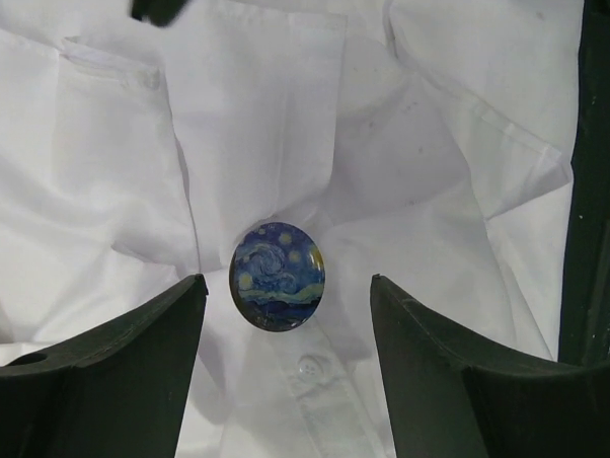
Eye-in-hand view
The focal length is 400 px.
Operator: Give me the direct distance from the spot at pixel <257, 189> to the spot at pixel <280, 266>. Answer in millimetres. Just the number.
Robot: 66
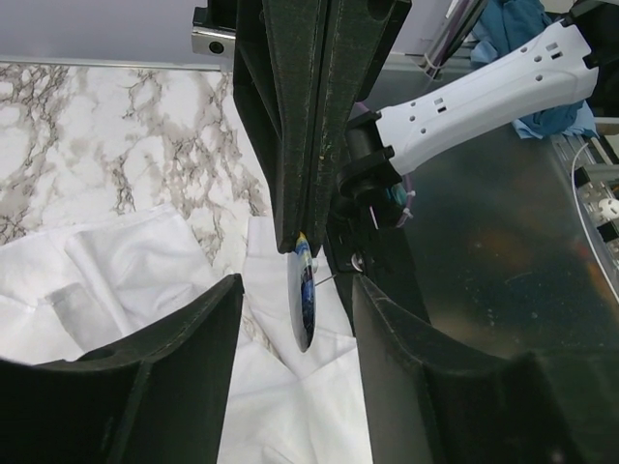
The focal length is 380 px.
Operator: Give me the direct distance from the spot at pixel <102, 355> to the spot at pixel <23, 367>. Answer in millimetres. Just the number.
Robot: 36
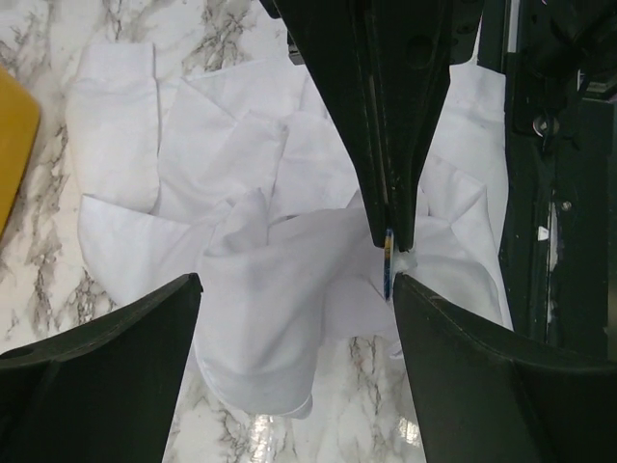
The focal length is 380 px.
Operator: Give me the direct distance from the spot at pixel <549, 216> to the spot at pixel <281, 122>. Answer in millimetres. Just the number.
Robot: 322
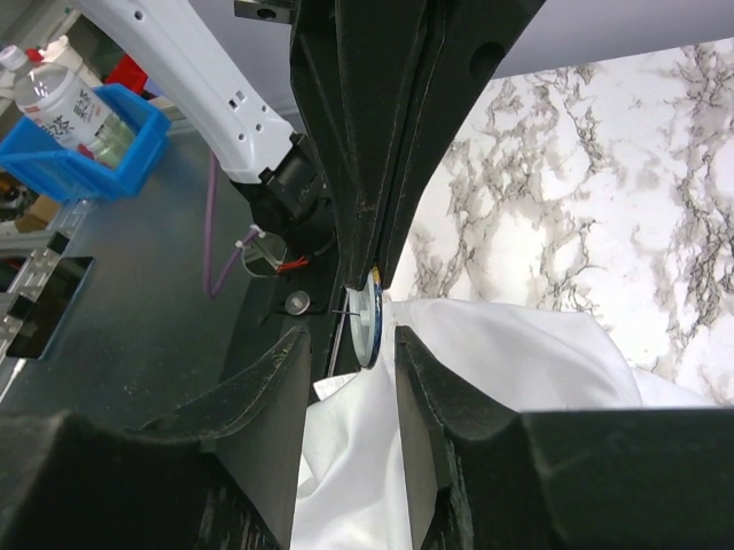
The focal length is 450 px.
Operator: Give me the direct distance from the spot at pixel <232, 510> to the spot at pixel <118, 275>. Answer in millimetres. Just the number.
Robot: 669
